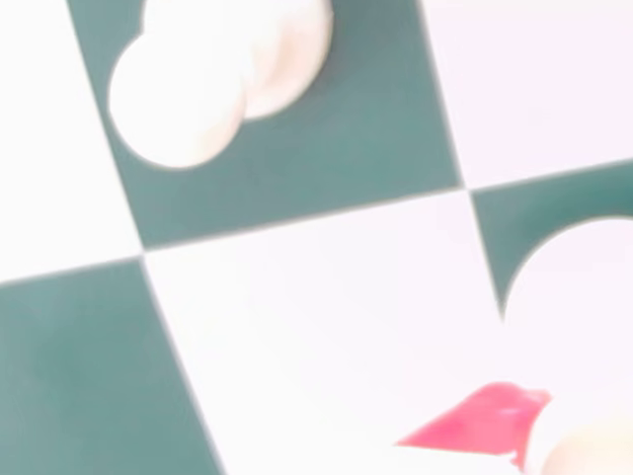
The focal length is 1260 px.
(1) Am I right that the surface at (44, 462) is closer to the camera than the surface at (510, 125), or not?
Solution: no
(2) Estimate depth: the surface at (165, 214). Answer in a sentence.
Solution: It's about 13.5 centimeters away.
(3) How far into the scene is the surface at (238, 300), counting from the camera? Answer in a sentence.
Solution: I'd say 13.7 centimeters.
(4) Length of the straight line joining the surface at (510, 125) and the surface at (238, 300)? Tell me briefly.
Solution: Around 3.6 centimeters, point to point.
(5) how far is it the surface at (312, 383) to the surface at (248, 164)
Answer in a sentence.
Solution: That's roughly 2.6 centimeters.
(6) How far would I have to move to get from the surface at (553, 236) to the surface at (165, 214) in a straight line? Tell me briefly.
Solution: ~4.2 centimeters
(7) What depth does the camera see the surface at (553, 236) at? Answer in a sentence.
Solution: The camera is 12.8 centimeters from the surface at (553, 236).
(8) Depth to the surface at (312, 383), please. Tell me briefly.
Solution: About 14.0 centimeters.
